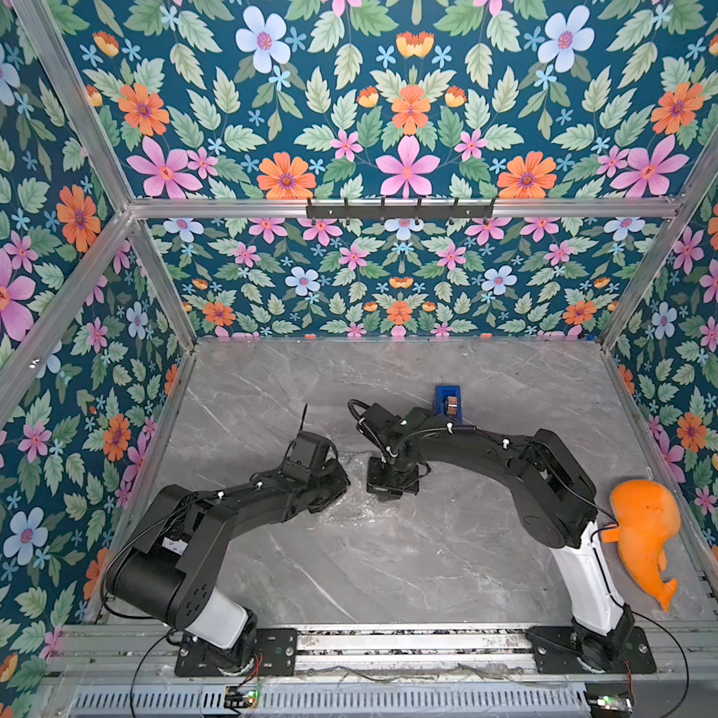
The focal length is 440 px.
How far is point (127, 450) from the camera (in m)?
0.99
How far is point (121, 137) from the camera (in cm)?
85.1
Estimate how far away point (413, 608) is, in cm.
80.2
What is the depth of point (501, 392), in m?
1.12
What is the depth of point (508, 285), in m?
1.14
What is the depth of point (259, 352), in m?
1.21
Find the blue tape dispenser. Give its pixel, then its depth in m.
(452, 398), 1.008 m
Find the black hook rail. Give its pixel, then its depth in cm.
(383, 211), 93.6 cm
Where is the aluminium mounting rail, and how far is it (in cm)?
(78, 653), 76.7 cm
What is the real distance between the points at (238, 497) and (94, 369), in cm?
53.3
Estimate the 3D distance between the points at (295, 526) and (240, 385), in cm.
41.2
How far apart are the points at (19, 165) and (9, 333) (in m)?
0.27
